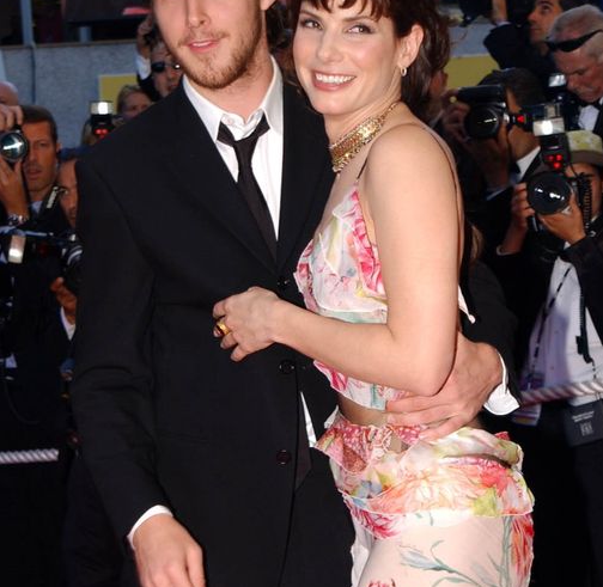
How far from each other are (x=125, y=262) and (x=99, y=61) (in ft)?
40.9

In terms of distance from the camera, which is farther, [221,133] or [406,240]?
[221,133]

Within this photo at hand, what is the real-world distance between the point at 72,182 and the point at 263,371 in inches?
122

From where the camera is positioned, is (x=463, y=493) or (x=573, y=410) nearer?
(x=463, y=493)

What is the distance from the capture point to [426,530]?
2.37m

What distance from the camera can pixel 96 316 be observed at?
2652mm

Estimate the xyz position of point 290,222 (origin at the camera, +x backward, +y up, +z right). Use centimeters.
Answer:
(-272, 15, -2)

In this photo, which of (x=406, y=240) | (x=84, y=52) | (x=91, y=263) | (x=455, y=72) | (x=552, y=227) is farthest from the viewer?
(x=84, y=52)

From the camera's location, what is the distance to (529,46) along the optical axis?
6.41 metres

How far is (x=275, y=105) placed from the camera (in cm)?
294

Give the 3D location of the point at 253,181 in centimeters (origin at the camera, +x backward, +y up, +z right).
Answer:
(-280, 25, -11)

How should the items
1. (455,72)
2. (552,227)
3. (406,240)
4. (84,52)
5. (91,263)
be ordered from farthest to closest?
(84,52), (455,72), (552,227), (91,263), (406,240)

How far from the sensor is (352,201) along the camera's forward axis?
248 centimetres

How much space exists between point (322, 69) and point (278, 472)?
833mm

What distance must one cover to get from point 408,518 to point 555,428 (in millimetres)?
2650

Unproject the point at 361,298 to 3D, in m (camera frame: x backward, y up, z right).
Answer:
(-2.44, -0.01, 0.11)

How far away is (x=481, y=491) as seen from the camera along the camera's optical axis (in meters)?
2.40

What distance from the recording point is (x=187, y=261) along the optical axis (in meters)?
2.65

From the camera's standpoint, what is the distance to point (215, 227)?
2680mm

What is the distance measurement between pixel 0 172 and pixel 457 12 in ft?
34.4

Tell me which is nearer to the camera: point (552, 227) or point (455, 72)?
point (552, 227)

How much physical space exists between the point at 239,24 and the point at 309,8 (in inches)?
12.0

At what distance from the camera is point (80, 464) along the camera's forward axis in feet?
15.9
